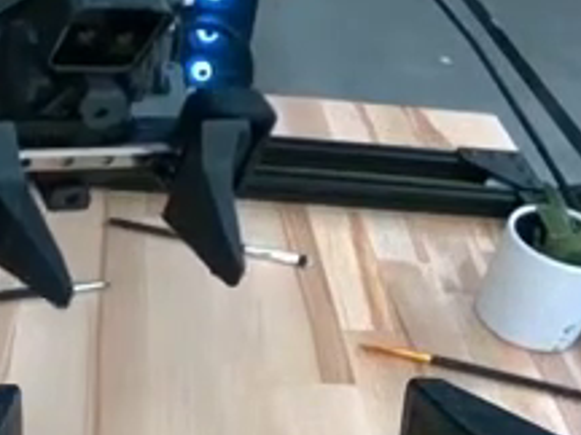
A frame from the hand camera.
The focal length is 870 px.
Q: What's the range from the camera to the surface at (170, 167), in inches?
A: 16.3
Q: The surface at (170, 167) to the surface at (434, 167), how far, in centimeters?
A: 41.0
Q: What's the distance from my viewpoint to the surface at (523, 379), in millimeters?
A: 597
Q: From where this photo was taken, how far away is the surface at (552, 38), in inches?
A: 140.2
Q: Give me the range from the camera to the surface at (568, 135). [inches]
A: 114.2
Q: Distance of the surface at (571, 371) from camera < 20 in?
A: no
